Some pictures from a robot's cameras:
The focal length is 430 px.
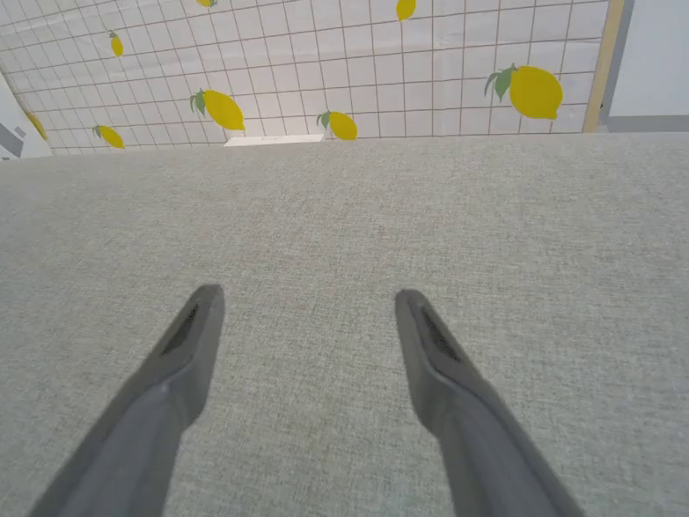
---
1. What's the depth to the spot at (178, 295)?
207 mm.
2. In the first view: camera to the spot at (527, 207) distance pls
233 mm.
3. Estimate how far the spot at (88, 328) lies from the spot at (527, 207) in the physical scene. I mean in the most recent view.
226 mm.
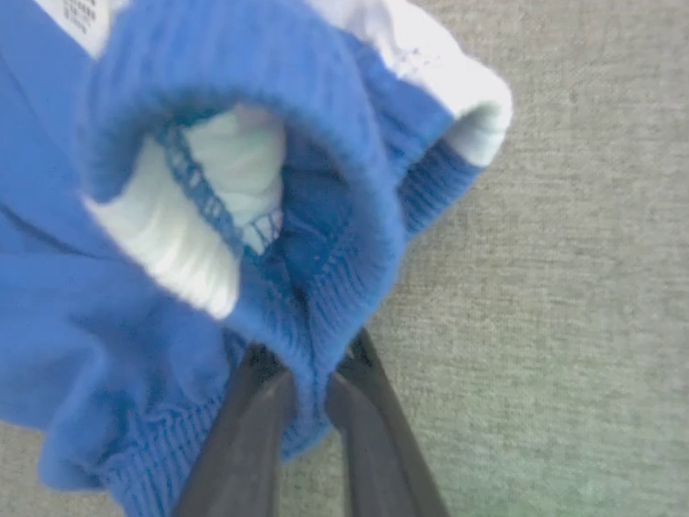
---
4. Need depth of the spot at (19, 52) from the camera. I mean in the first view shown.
916 mm.
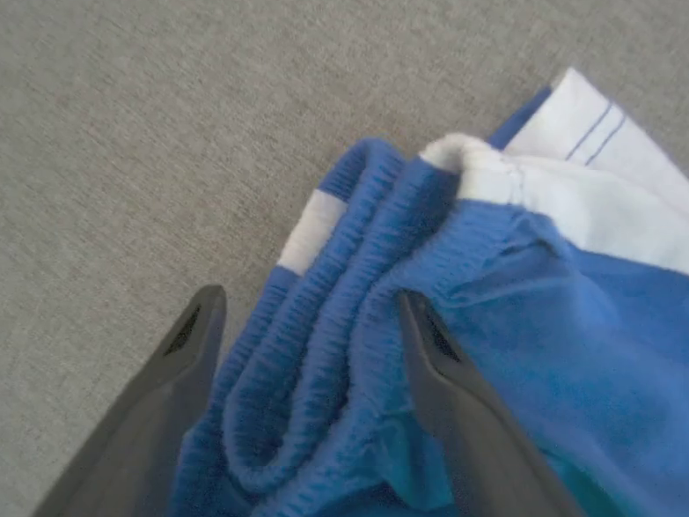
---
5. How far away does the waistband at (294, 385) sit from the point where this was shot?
125 mm.
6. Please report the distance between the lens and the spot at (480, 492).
68 mm.
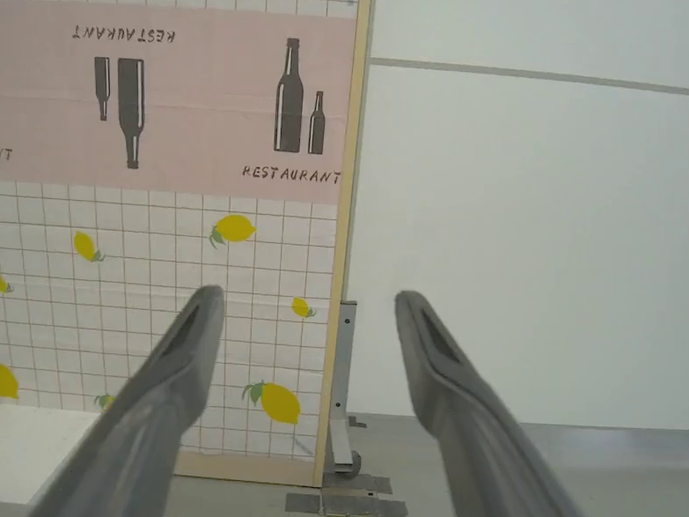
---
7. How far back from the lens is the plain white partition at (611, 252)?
1035 mm.
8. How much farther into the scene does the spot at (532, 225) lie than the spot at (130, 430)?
944 mm.
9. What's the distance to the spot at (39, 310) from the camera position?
788 mm.
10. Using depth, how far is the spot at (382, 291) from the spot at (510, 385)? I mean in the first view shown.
63 mm.
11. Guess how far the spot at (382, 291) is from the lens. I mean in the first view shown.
194 mm.
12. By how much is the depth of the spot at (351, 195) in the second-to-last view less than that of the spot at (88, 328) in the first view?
73 mm.
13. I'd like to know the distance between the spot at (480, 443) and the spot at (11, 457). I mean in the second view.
125 mm.
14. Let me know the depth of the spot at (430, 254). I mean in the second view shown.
98 mm.
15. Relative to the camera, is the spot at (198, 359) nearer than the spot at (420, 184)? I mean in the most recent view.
Yes.
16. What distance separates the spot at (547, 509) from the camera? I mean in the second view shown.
90 mm.
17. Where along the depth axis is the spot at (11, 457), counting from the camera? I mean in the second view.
112 mm.
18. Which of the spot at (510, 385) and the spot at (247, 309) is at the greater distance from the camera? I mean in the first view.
The spot at (247, 309).
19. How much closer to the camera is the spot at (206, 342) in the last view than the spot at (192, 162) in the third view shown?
41 mm.
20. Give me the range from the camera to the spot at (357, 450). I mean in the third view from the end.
66 mm.
